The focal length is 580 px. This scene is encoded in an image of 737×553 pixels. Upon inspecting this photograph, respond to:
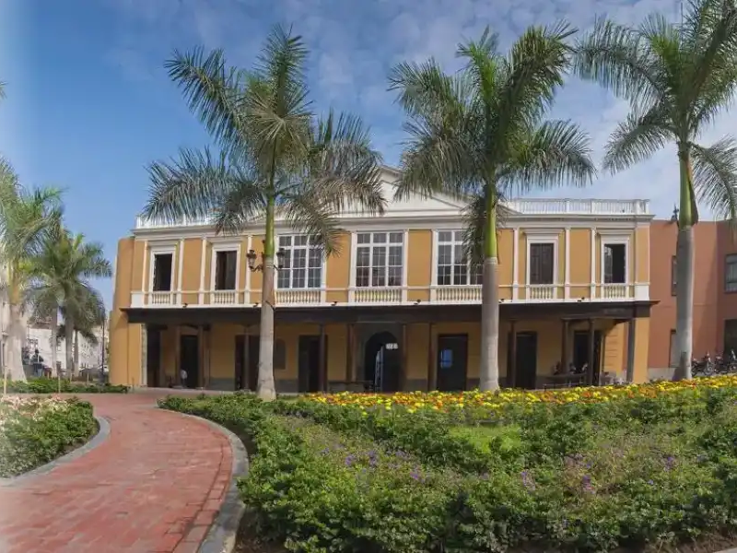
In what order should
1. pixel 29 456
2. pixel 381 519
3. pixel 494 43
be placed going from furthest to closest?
pixel 494 43
pixel 29 456
pixel 381 519

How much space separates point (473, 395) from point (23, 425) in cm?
349

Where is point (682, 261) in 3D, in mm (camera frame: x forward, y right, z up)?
(3608, 1952, 95)

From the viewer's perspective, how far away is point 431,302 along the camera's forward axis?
15.2 feet

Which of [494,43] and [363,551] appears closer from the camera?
[363,551]

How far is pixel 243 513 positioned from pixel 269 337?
374 centimetres

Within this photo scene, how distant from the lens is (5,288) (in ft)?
9.52

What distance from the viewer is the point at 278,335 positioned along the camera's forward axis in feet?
21.2

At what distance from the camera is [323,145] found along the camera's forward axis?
551 centimetres

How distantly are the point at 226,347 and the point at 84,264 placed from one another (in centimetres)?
274

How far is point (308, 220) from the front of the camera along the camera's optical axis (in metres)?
6.17

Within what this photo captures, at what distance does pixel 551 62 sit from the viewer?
13.2ft

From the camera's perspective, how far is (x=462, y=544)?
97.9 inches

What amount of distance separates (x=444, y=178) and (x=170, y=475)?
298 centimetres

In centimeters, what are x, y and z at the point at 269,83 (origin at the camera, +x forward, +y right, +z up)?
(579, -99, 193)

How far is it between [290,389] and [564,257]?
14.0ft

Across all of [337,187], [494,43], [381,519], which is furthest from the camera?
[337,187]

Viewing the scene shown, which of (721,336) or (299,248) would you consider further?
(299,248)

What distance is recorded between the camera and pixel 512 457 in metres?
3.70

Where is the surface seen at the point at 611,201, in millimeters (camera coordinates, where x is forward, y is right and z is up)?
(3455, 1447, 448)

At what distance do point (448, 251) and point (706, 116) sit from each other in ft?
7.24

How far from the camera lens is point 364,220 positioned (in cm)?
514

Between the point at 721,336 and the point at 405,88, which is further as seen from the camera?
the point at 405,88
